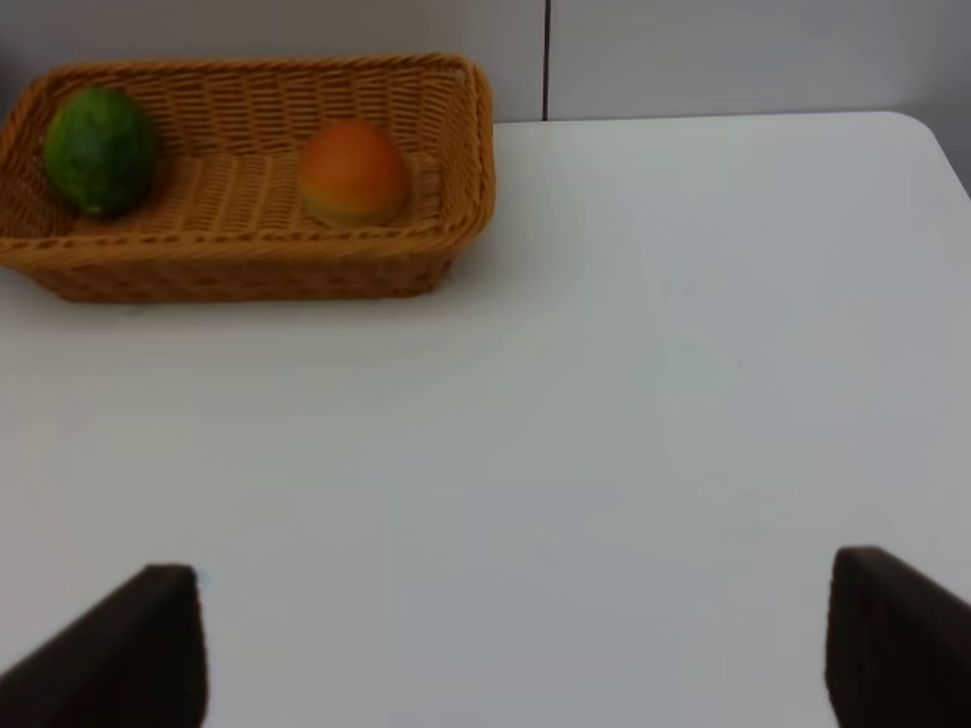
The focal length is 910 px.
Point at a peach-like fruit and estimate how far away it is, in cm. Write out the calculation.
Position in the image: (352, 170)
Edge pixels: (299, 173), (410, 173)
Size in the image = 410 - 299 = 111 px
Physical size: about 6.8 cm
Distance = focal length * physical size / size in the image = 910 * 6.8 / 111 = 55.7 cm
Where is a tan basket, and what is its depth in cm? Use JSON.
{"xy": [245, 266], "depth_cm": 50.3}
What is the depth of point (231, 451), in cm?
46.7
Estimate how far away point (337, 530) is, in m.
0.432
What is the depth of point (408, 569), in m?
0.416
